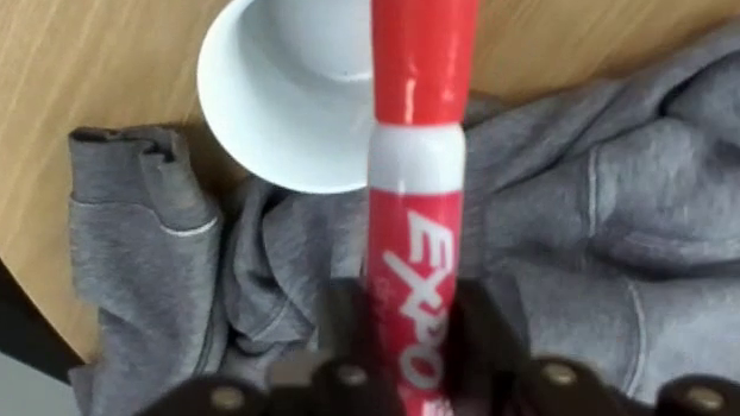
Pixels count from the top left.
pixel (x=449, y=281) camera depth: 0.160 m
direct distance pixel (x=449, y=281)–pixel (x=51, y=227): 0.402 m
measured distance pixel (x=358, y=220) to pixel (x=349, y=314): 0.244 m
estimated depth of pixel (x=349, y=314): 0.150 m
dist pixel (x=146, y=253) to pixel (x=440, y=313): 0.351 m
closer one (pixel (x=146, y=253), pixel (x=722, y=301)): pixel (x=722, y=301)
